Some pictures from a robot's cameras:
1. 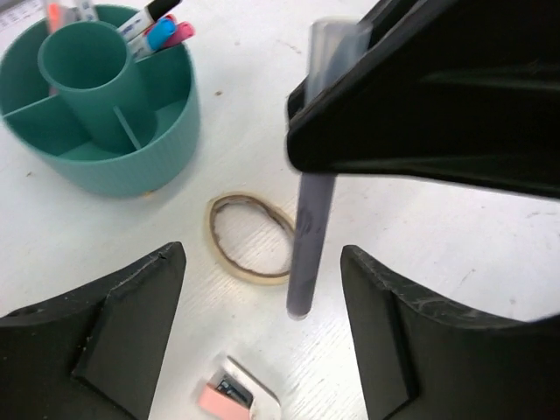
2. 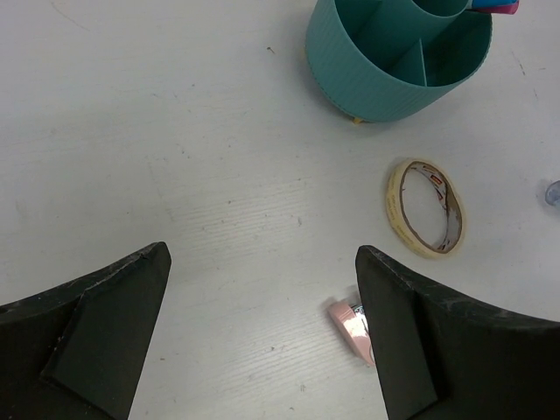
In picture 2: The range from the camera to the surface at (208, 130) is 32.5 cm.
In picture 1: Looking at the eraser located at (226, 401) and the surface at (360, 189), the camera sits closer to the eraser located at (226, 401).
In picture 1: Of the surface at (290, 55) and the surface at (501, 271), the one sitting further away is the surface at (290, 55).
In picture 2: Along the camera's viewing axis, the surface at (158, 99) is 32.0 cm out.
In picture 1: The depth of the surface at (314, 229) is 11.6 cm.
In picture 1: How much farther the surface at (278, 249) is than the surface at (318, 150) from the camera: 25.0 cm.
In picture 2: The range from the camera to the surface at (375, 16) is 28.2 cm.
